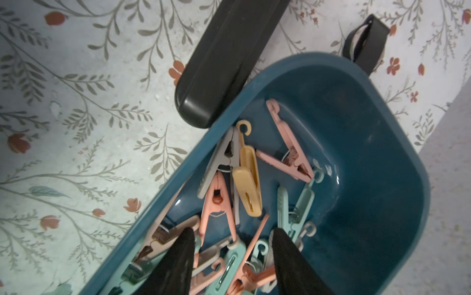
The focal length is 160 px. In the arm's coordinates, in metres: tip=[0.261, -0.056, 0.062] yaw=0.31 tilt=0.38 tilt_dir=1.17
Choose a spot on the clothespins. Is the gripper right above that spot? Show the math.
Clothespins: at (219, 201)
Spot straight below the gripper: (222, 203)
Error right in the picture ~ -0.002 m
Error up in the picture ~ 0.001 m
Picture right, in the arm's axes = (cos(yaw), sin(yaw)) = (cos(0.31), sin(0.31)) = (0.952, 0.305)
Picture up, in the arm's axes = (-sin(yaw), cos(yaw)) = (-0.305, 0.952)
Move = error right * picture right + error up * picture up = -0.002 * (0.952, 0.305) + 0.001 * (-0.305, 0.952) = (-0.002, 0.000) m
Goal = tip + move = (0.261, -0.056) + (-0.002, 0.000) = (0.259, -0.056) m
Length of the move = sqrt((-0.002)**2 + 0.000**2) = 0.002 m
Lined up (within 0.02 m)? 0.002 < 0.02, so yes
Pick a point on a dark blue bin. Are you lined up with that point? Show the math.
Dark blue bin: at (369, 142)
Spot straight below the gripper: (222, 203)
Error right in the picture ~ 0.101 m
Error up in the picture ~ 0.047 m
Picture right, in the arm's axes = (cos(yaw), sin(yaw)) = (cos(0.31), sin(0.31)) = (0.952, 0.305)
Picture up, in the arm's axes = (-sin(yaw), cos(yaw)) = (-0.305, 0.952)
Move = error right * picture right + error up * picture up = 0.101 * (0.952, 0.305) + 0.047 * (-0.305, 0.952) = (0.082, 0.076) m
Goal = tip + move = (0.261, -0.056) + (0.082, 0.076) = (0.343, 0.020) m
Length of the move = sqrt(0.082**2 + 0.076**2) = 0.112 m
Lined up (within 0.02 m)? 0.112 >= 0.02, so no
